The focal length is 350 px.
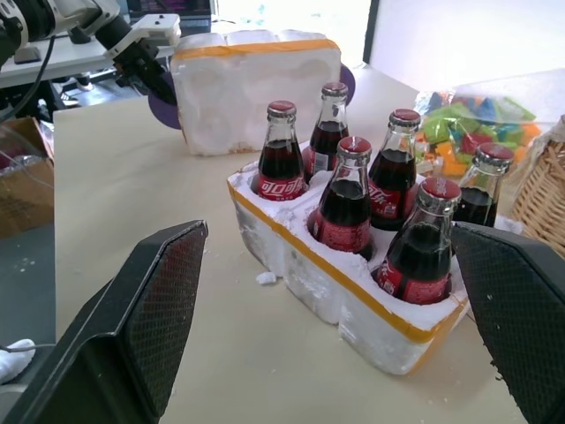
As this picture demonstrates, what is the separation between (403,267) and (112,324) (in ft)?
0.750

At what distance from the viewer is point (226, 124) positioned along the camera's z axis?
0.562 metres

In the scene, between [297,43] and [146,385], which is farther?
[297,43]

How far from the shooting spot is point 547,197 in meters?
0.379

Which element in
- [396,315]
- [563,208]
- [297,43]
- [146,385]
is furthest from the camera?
[297,43]

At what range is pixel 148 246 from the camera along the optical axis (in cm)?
7.7

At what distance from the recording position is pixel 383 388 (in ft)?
1.009

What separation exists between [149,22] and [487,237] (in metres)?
0.543

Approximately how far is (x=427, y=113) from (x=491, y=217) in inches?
13.71

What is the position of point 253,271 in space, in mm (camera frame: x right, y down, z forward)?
(-28, 71, 409)

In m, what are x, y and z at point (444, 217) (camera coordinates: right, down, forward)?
(0.110, 0.004, 0.228)

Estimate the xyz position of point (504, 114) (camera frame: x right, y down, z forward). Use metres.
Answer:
(0.369, -0.158, 0.560)

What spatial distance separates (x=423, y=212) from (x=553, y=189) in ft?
0.814

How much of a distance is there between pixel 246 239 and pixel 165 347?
0.327 metres

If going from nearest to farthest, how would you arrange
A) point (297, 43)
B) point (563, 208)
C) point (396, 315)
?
point (396, 315)
point (563, 208)
point (297, 43)

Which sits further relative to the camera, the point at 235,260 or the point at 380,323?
the point at 235,260

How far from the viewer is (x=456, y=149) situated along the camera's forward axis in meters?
0.527

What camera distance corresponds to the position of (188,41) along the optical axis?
20.11 inches

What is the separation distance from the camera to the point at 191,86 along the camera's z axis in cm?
51.6

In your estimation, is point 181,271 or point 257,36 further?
point 257,36

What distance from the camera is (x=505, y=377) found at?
2.96 inches

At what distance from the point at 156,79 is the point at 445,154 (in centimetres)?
45.1

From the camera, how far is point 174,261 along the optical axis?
0.077 metres
